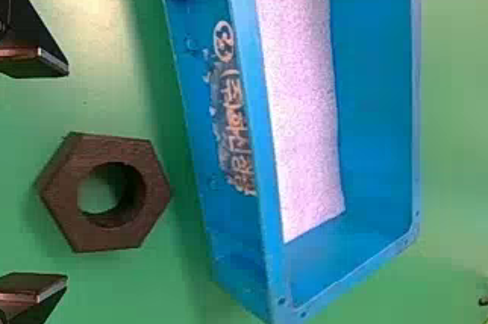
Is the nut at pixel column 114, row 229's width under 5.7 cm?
no

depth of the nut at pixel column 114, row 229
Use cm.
24.6 cm

